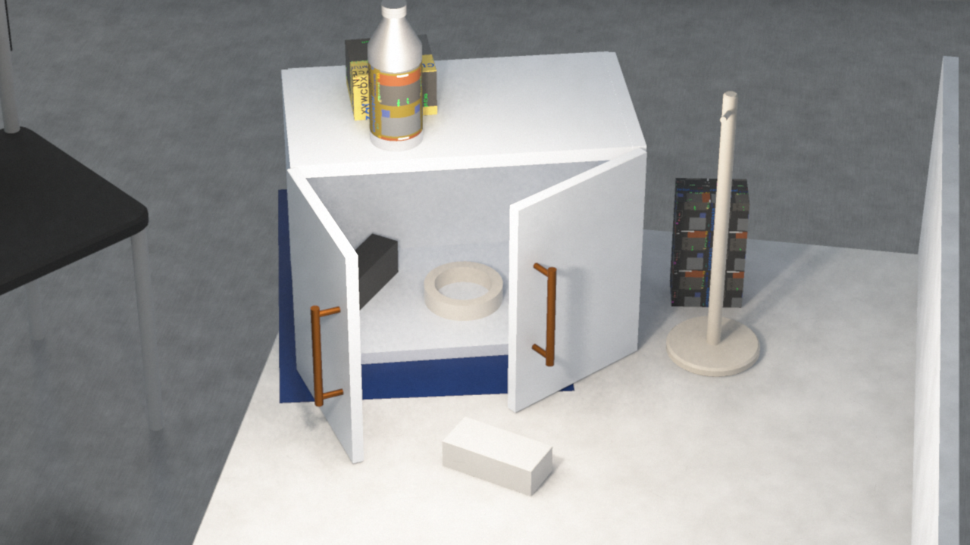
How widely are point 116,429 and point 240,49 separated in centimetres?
142.9

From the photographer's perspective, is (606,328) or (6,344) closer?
(606,328)

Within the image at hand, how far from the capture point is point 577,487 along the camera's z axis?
9.373 ft

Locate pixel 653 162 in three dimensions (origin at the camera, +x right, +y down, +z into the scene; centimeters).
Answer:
(36.0, -23.6, 512.1)

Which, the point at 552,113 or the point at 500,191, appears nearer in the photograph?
the point at 552,113

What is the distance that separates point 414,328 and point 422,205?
20.2cm

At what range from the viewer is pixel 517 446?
9.374 feet

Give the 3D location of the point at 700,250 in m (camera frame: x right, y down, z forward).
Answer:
(0.280, -0.029, 3.117)

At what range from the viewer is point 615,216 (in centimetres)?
293.0

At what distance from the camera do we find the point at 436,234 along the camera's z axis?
127.77 inches

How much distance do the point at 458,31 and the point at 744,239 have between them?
2582mm

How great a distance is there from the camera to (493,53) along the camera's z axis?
5.52 m

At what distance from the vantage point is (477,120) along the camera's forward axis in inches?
117.06

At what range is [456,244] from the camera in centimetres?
325.8

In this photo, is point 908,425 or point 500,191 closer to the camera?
point 908,425

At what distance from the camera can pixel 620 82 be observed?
10.014 ft

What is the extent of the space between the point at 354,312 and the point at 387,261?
402mm
